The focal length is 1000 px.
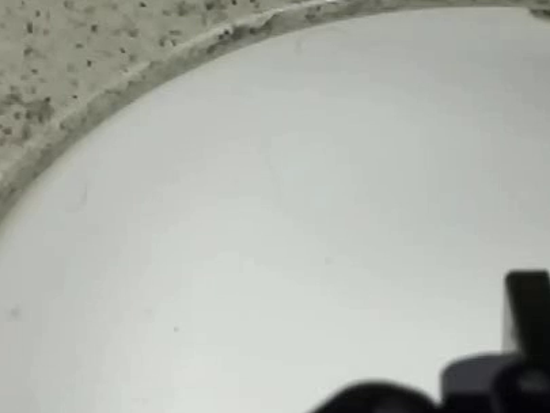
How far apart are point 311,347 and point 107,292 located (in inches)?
2.83

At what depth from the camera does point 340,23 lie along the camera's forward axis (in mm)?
316

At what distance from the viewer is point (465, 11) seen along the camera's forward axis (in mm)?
305

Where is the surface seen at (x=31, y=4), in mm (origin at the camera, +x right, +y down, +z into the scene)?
(-77, -65, 340)

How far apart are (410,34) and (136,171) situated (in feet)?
0.332

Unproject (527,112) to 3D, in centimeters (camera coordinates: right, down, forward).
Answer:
(7.9, -3.0, 30.4)

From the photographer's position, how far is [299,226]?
326mm

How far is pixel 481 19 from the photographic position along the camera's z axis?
0.997 ft

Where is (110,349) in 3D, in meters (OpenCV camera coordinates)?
(-0.054, 0.048, 0.347)

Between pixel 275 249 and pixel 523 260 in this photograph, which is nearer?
pixel 523 260

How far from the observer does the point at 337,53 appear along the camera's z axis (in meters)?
0.317

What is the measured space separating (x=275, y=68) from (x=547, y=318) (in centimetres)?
19.2

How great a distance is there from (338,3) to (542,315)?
7.36 inches

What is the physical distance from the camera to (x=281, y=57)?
322mm

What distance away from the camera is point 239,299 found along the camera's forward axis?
33.3cm

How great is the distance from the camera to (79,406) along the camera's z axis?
35.1 centimetres

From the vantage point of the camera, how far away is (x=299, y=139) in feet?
1.063

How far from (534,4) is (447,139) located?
4.9 cm

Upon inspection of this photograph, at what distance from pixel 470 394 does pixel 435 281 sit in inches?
7.33
